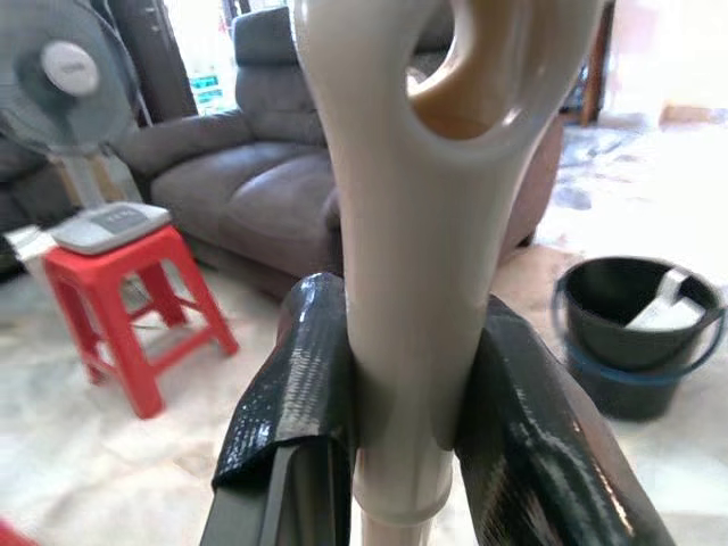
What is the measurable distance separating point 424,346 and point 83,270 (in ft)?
3.613

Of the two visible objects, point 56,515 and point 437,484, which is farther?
point 56,515

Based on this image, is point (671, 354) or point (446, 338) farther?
point (671, 354)

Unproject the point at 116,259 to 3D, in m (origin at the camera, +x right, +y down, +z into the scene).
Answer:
(-0.554, -0.027, 1.022)

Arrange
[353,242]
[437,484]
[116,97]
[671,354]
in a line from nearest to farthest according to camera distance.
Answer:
[353,242] < [437,484] < [671,354] < [116,97]

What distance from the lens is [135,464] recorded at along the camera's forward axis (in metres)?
0.994

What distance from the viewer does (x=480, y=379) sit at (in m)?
0.066

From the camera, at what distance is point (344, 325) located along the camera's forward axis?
0.071 meters

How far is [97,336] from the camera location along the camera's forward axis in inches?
47.72

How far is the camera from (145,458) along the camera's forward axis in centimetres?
100.5

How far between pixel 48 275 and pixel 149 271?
0.817 ft

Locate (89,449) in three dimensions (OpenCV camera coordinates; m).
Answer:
(-0.629, 0.406, 1.046)

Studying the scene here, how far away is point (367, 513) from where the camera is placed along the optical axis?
3.88 inches

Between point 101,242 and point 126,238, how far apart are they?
56 mm

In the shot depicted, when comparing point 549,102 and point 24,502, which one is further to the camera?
point 24,502

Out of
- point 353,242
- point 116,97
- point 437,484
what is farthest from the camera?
point 116,97

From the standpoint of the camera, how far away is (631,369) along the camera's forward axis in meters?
0.865

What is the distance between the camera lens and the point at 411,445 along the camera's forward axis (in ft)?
0.261

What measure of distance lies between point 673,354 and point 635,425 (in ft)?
0.585

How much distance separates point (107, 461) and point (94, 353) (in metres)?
0.303

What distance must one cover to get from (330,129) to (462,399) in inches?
1.85

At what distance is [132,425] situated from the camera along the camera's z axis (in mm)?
1090

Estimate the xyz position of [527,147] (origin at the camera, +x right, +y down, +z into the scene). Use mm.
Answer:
(23, -18, 65)
